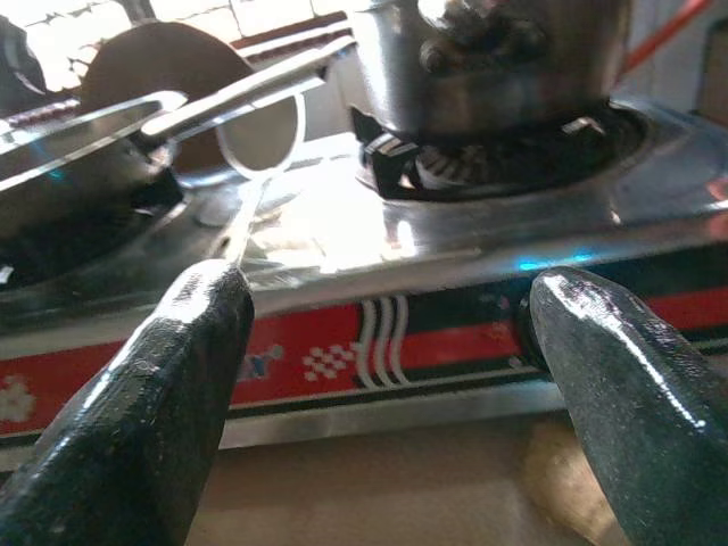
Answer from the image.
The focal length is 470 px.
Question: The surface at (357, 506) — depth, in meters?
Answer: 0.241m or so.

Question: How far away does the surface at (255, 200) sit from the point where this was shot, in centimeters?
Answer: Approximately 39.7cm.

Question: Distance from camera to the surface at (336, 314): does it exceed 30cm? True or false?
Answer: False.

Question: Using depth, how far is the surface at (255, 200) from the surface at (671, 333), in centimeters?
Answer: I'd say 36.6cm.

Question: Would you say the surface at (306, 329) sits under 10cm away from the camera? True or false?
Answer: False.

